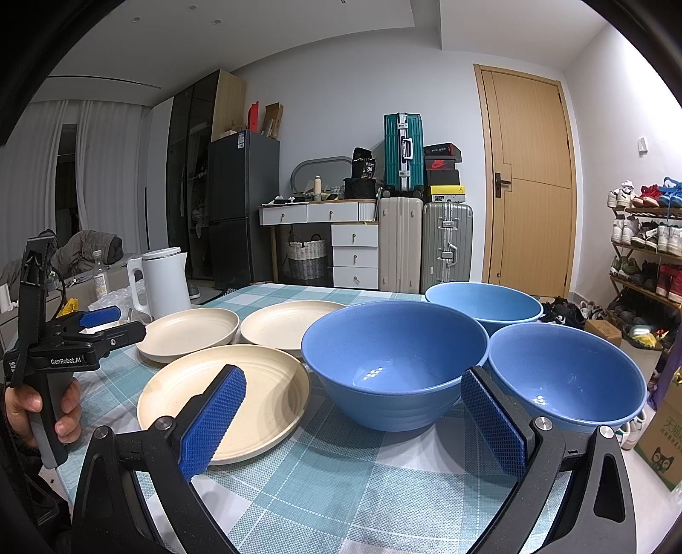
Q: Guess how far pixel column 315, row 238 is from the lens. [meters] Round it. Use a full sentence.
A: The camera is separated from pixel column 315, row 238 by 2.38 m.
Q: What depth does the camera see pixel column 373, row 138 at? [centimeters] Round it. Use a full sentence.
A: The estimated depth of pixel column 373, row 138 from the camera is 222 cm.
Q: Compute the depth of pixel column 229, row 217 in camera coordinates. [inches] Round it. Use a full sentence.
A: In this image, the depth of pixel column 229, row 217 is roughly 89 in.
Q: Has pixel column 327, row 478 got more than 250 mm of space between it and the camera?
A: no
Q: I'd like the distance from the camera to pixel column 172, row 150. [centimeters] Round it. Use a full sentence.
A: From the viewpoint of this photo, pixel column 172, row 150 is 236 cm away.
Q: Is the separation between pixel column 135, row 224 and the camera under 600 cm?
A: yes
